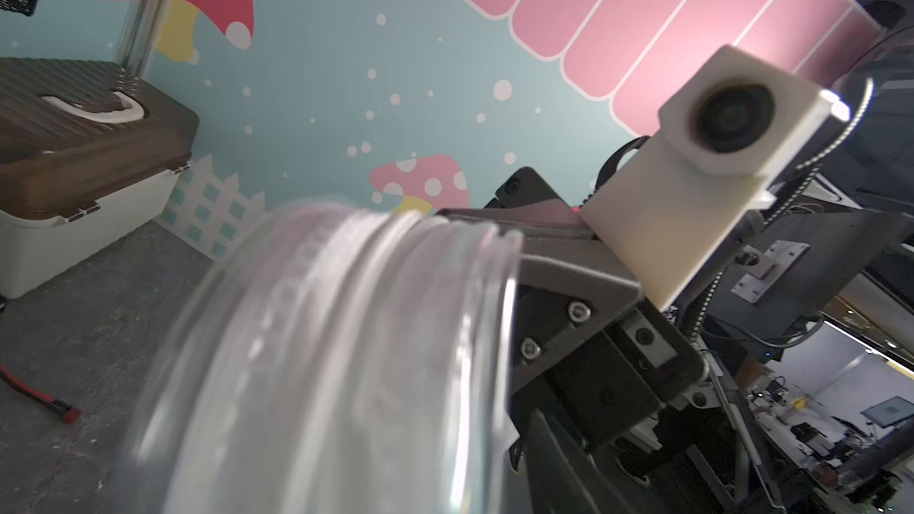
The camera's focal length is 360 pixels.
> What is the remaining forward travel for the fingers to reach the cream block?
57 millimeters.
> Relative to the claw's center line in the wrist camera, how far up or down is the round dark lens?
Up: 66 millimeters.
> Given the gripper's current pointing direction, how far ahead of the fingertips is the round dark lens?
53 millimeters.
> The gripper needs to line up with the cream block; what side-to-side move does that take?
Right: 95 millimeters.
